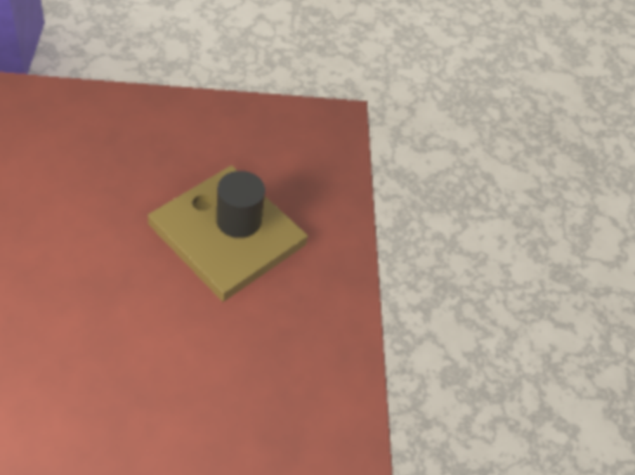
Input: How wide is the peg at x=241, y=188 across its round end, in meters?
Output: 0.05
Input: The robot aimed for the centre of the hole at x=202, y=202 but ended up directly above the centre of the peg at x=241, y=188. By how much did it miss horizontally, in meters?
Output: 0.05
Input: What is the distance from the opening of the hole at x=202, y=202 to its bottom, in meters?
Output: 0.01
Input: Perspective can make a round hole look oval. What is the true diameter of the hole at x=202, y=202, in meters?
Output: 0.02
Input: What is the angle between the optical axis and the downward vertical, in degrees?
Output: 38
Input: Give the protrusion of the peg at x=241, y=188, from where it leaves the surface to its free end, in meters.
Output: 0.05
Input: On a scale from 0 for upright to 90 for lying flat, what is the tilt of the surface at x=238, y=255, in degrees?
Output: 90
